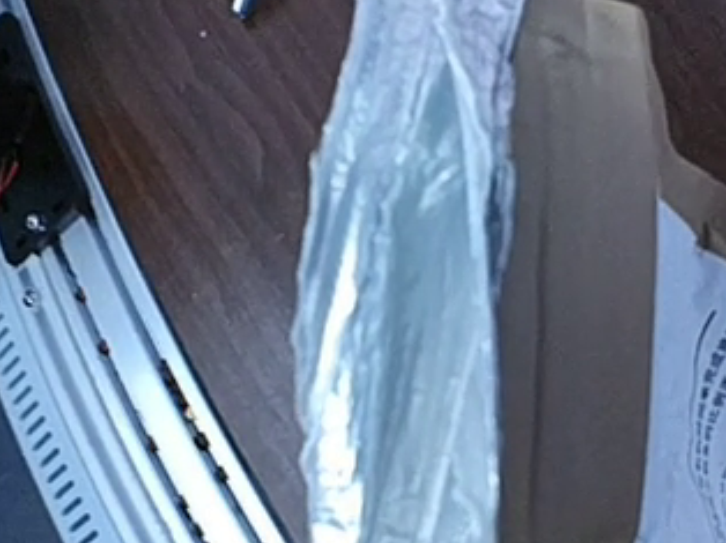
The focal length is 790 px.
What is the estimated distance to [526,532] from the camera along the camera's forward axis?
8.0 centimetres

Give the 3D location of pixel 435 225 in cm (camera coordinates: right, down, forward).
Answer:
(0.7, -0.5, 8.1)

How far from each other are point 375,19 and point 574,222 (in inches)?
1.26

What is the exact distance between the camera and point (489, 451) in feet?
0.248

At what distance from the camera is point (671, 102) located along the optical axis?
0.364m

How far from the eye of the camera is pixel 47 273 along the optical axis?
465mm

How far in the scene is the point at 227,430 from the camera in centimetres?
40.3

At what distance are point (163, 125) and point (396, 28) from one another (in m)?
0.404

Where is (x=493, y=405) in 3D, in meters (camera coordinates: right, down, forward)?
(0.013, 0.013, 0.076)

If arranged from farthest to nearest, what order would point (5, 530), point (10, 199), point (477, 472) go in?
point (10, 199) → point (5, 530) → point (477, 472)

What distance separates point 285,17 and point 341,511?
413mm

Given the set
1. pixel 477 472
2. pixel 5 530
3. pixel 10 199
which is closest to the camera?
pixel 477 472

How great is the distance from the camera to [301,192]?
41.8cm

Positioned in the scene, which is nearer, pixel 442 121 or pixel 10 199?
pixel 442 121

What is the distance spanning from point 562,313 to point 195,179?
38.4 cm

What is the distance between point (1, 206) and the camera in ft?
1.591

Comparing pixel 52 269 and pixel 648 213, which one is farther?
pixel 52 269

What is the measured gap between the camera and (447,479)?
77 millimetres

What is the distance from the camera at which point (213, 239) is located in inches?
16.98

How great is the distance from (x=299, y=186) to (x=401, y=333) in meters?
0.344

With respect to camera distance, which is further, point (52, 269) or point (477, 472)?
point (52, 269)

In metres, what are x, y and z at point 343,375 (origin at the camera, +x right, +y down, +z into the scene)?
(-0.002, 0.011, 0.083)

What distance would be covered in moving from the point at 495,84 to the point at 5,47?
54.3cm
